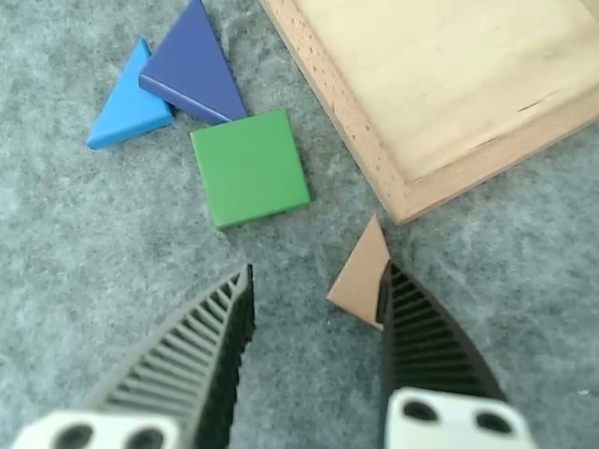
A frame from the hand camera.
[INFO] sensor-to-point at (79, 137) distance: 152 mm
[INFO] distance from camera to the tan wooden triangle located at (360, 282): 133 mm
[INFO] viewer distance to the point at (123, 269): 143 mm
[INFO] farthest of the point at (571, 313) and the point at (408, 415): the point at (571, 313)
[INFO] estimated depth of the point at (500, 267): 138 mm
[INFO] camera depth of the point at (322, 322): 139 mm
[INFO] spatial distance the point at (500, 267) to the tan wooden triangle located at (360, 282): 46 mm
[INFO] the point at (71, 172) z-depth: 149 mm
